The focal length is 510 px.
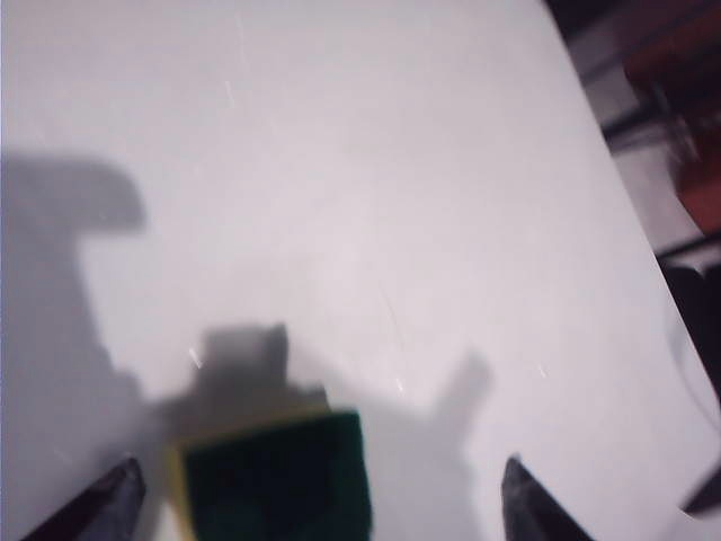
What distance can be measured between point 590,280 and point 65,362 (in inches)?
13.82

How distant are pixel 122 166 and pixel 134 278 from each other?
0.146 feet

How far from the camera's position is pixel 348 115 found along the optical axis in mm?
278

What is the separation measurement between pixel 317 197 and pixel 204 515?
0.15m

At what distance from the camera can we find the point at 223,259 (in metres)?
0.21

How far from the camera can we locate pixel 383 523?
0.23m

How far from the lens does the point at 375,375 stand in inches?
9.64

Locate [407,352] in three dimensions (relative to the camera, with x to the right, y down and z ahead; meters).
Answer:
(0.019, 0.041, 0.261)

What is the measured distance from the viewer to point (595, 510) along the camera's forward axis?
0.32 m

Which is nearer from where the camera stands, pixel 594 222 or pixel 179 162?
pixel 179 162

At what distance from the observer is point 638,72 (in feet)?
8.19

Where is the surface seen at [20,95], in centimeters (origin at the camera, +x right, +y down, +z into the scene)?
(-12.3, -6.2, 18.0)

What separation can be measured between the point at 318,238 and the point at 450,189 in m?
0.11

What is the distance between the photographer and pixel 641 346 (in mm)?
413

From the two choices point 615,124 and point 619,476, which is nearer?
point 619,476

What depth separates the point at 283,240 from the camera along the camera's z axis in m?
0.23

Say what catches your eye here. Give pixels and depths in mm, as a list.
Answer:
- white table (337,168): 264 mm
- sponge (276,485): 174 mm
